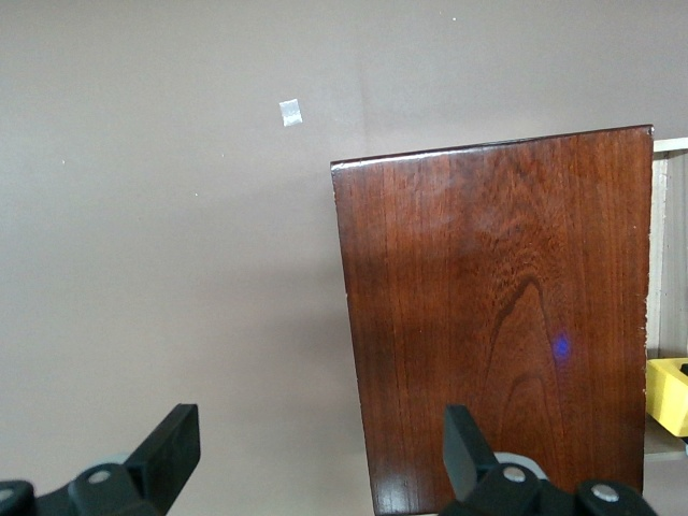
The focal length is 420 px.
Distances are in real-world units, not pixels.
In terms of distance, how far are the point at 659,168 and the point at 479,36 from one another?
0.834 ft

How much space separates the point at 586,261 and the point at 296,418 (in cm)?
45.5

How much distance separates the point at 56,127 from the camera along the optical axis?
550 millimetres

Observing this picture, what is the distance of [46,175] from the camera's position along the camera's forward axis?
1.848ft

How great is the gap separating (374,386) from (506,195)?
203 millimetres

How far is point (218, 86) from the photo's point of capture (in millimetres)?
531

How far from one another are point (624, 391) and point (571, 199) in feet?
0.601

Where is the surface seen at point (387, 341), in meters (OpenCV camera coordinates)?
(0.036, 0.070, 0.370)

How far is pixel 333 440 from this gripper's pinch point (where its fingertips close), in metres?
0.506

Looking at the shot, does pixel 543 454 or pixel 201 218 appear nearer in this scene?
pixel 543 454

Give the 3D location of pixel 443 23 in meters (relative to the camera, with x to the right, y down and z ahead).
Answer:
(0.117, -0.293, 0.506)

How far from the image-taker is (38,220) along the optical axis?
57.7 centimetres

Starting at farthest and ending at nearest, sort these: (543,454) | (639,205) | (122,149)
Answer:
(122,149)
(543,454)
(639,205)

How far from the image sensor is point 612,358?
0.364m

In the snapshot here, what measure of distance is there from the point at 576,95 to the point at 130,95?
1.865 ft

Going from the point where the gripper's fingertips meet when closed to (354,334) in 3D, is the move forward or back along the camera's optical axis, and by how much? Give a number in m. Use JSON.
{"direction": "forward", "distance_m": 0.206}

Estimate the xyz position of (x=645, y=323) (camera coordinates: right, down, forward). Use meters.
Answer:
(0.257, 0.052, 0.356)

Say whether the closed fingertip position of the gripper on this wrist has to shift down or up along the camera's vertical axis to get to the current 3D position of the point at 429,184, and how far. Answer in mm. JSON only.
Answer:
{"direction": "up", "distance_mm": 126}

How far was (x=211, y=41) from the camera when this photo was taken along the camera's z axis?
0.520 metres

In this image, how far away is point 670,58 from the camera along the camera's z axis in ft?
1.650

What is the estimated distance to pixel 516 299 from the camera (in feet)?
1.170

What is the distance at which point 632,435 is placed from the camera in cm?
38.0

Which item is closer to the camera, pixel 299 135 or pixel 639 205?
pixel 639 205

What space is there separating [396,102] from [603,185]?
279mm

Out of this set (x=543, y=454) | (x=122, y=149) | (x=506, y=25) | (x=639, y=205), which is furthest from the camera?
(x=122, y=149)

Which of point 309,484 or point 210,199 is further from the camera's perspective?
point 309,484

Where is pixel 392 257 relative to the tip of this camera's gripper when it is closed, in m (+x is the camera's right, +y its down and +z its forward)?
(0.049, -0.067, 0.190)
